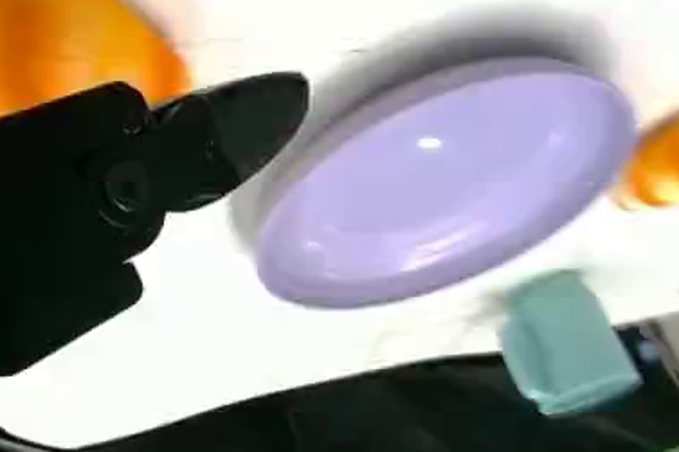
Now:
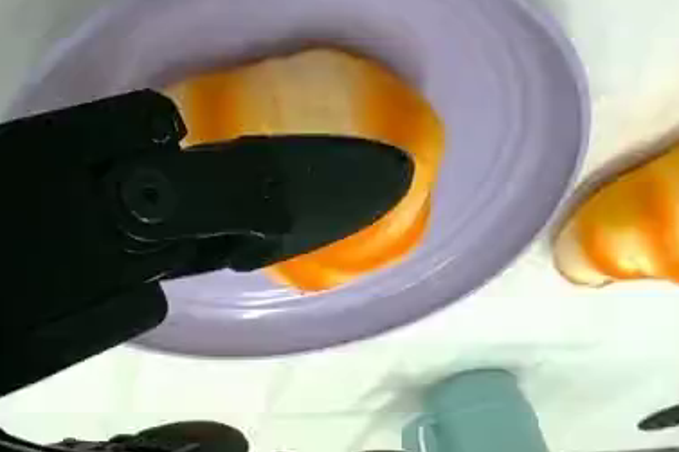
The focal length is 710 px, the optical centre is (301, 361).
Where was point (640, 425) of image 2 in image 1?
out of view
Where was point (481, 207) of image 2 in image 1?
[558, 177]
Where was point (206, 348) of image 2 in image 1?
[364, 300]
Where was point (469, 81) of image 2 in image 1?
[550, 109]
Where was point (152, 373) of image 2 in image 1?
[309, 318]
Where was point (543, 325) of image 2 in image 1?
[601, 234]
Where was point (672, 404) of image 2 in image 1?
out of view
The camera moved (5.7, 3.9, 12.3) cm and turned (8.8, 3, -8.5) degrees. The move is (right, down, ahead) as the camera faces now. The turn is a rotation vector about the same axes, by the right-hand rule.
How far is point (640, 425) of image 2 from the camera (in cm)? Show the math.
In image 1: out of view, so can't triangulate
Estimated depth ≈ 59.7 cm
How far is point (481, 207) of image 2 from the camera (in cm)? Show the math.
In image 1: (558, 177)
Lens distortion: small
Corrected for the turn = (558, 177) rotated by (-8.8, -3, 8.5) degrees = (527, 327)
Disparity in y = 327 - 207 = 120 px
Pixels from centre = 327 - 361 = -34 px
Depth = (focal length · move down - pixels from centre · move ahead) / disparity = (710 · 3.9 - (-34) · 12.3) / 120 = (2769 - (-418.2)) / 120 = 3187.2 / 120 = 26.6 cm
